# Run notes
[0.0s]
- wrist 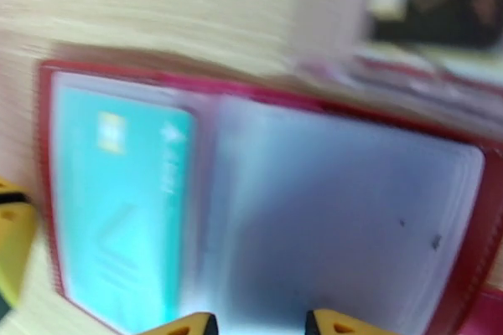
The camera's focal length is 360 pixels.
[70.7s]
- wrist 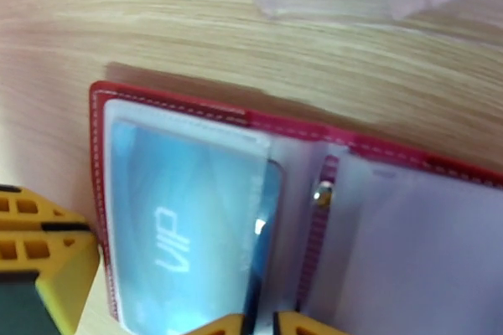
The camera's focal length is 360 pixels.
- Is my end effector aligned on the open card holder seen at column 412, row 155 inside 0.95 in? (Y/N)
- N.
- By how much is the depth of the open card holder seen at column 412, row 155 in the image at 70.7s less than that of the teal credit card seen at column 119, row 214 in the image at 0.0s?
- 1.1 in.
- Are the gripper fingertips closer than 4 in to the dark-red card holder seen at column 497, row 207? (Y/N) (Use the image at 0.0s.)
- Y.
